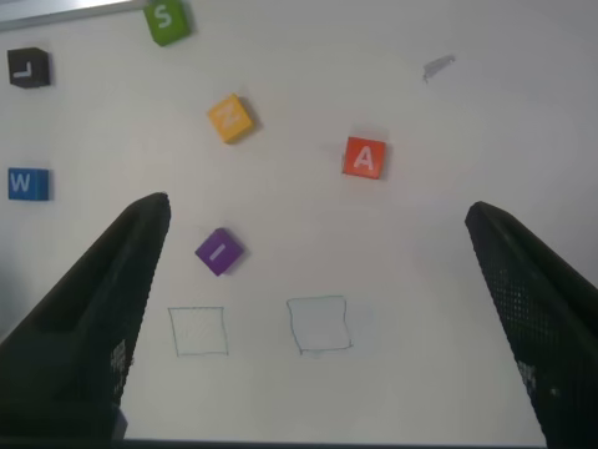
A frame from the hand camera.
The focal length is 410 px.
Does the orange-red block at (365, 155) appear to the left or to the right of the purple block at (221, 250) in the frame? right
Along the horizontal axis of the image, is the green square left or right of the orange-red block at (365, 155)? left
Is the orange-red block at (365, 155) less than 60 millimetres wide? yes
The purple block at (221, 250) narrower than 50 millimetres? yes
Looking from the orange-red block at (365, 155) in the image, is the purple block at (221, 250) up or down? down
